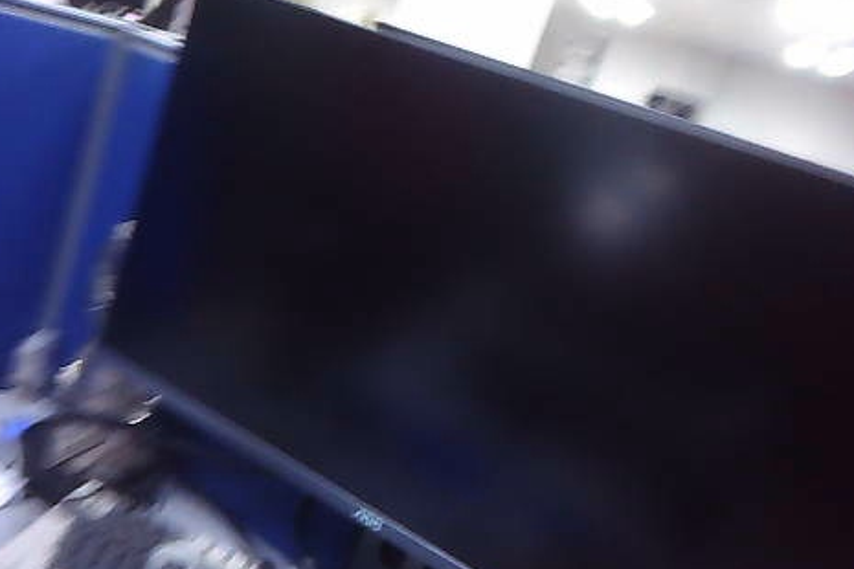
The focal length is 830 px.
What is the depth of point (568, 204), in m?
0.574
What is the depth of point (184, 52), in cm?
71.5
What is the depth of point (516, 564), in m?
0.598
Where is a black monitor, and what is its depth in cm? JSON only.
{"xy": [555, 366], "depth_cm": 58.1}
